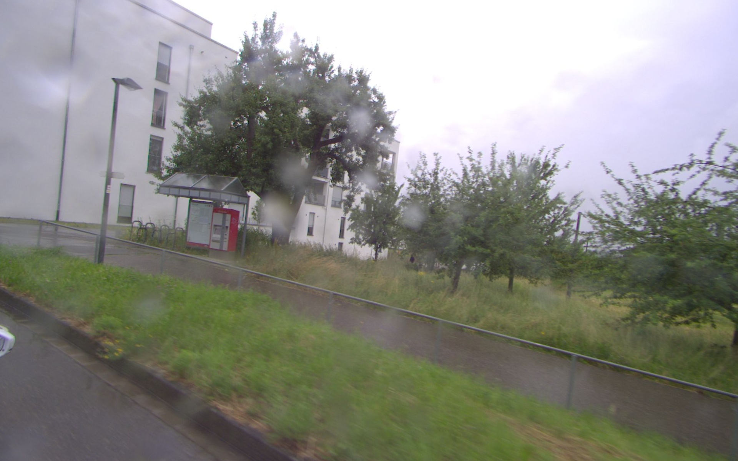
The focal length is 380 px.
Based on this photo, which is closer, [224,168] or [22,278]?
[22,278]

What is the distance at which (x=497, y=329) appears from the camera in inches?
397

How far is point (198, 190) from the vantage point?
13.5 m

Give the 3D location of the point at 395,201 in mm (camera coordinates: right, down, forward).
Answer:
(1632, -2485, 25082)

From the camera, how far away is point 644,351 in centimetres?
1022

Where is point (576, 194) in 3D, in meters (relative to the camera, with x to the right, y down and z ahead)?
(11.21, -2.41, 20.67)

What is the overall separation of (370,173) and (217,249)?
981 centimetres

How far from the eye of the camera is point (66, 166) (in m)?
21.6

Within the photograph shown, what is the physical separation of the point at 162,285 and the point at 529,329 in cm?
910

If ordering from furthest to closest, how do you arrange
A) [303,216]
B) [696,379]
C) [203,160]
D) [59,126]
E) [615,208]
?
[303,216]
[59,126]
[203,160]
[615,208]
[696,379]

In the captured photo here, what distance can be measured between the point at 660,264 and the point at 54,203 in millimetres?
28546

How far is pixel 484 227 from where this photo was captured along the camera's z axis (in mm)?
12932

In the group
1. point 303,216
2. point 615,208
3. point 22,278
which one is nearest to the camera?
point 22,278

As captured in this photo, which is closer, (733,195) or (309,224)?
(733,195)

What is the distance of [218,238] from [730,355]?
53.9ft

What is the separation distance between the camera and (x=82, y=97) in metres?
21.8

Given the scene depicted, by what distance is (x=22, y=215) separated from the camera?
20.3 meters

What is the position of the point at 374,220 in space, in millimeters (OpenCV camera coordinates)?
(234, -1246, 24519)

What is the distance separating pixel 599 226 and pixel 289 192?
11668 millimetres

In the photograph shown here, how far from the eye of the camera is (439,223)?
13.5 metres

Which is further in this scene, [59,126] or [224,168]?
[59,126]

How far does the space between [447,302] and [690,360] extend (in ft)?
20.3

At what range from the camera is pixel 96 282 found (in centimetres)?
580
